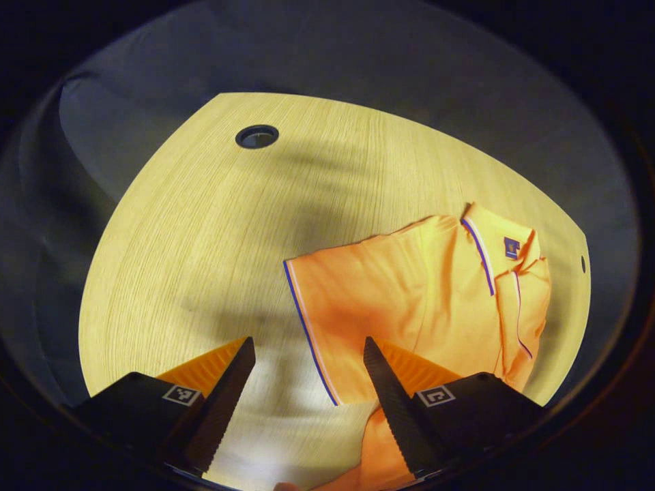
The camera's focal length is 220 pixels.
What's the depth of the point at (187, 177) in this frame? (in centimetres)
21.1 centimetres from the camera.

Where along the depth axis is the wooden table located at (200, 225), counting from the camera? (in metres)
I'd estimate 0.193 metres.

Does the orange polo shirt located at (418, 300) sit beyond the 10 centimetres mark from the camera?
yes

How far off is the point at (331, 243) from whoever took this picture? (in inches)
Around 8.0 inches.

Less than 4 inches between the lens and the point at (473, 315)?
no

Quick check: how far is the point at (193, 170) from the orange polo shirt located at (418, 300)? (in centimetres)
Straight line: 30.0 centimetres.

